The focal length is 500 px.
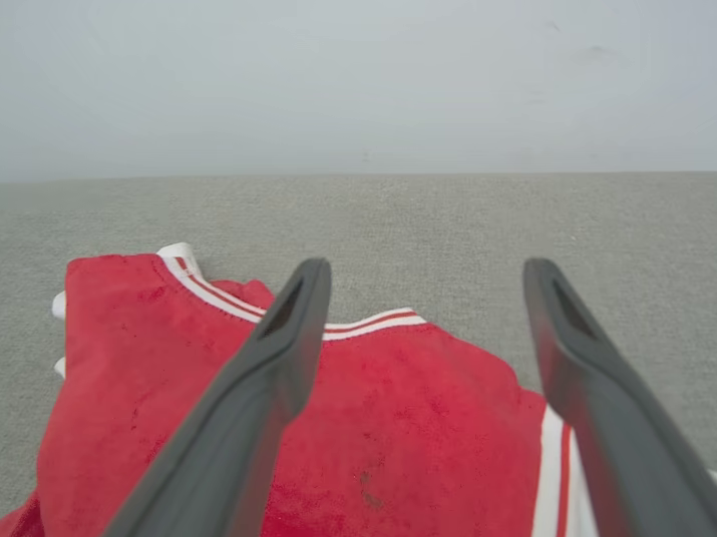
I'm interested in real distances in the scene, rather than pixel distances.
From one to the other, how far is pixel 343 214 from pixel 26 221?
0.273 m

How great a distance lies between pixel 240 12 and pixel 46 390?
0.435 metres

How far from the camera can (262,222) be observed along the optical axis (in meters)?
0.391

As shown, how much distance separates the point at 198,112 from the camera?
62.2 cm

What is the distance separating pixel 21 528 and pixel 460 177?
1.220ft

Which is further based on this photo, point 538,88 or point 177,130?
point 177,130

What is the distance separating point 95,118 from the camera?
656 mm

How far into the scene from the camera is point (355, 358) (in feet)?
0.768

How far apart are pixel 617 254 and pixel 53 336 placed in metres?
0.352

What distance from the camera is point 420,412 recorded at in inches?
8.02

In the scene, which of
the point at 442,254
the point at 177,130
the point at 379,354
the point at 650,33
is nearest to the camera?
the point at 379,354

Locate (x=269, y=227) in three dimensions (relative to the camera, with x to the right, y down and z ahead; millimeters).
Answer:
(-67, -31, 381)

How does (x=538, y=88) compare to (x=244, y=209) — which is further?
(x=538, y=88)

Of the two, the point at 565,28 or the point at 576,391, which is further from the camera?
the point at 565,28

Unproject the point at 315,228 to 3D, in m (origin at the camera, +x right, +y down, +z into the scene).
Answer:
(-0.032, -0.030, 0.373)

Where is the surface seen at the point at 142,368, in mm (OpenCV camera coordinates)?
(-90, 42, 220)

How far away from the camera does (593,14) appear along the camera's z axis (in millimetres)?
467

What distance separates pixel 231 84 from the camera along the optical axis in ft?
1.944

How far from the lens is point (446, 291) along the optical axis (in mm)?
296

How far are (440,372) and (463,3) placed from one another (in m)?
0.429

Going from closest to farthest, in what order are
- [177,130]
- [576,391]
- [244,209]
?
[576,391] → [244,209] → [177,130]

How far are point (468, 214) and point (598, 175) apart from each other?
141 millimetres

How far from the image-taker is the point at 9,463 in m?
0.247
